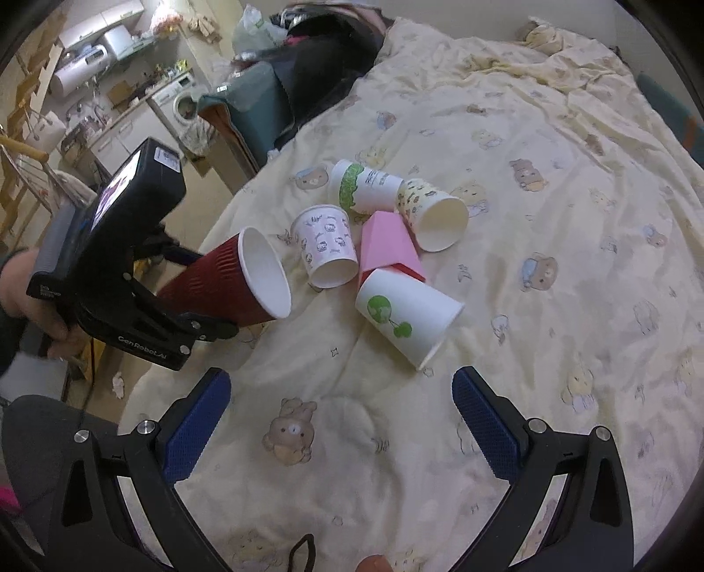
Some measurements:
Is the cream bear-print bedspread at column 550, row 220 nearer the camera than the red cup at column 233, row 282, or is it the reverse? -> red cup
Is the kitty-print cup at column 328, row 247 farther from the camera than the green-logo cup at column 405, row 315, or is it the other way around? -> kitty-print cup
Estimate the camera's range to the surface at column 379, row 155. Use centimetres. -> 38.7
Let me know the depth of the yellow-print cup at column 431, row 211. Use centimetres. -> 25.7
